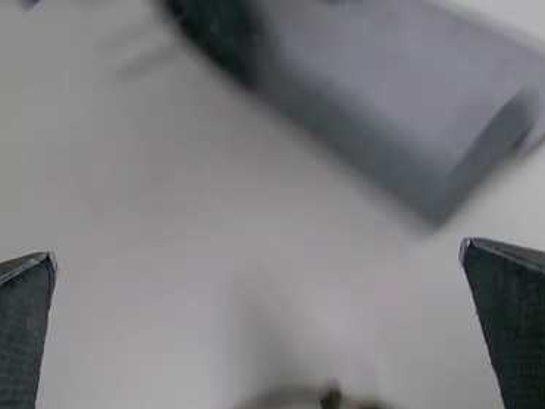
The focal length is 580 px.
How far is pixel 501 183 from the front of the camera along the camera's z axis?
9.49 inches

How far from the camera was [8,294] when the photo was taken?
0.245ft

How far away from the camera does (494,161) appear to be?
243 millimetres

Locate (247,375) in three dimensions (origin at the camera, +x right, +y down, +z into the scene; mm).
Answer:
(-8, 55, 183)

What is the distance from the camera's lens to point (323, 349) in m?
0.189

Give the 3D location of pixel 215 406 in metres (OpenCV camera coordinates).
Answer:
(-0.018, 0.063, 0.176)

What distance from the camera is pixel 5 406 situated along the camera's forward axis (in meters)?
0.070

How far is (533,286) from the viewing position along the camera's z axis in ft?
0.278

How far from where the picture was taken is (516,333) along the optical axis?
0.088m

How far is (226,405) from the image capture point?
17.7 cm

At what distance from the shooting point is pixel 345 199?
23.3 centimetres

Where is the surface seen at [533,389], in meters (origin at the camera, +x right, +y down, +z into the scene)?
(0.036, 0.026, 0.083)
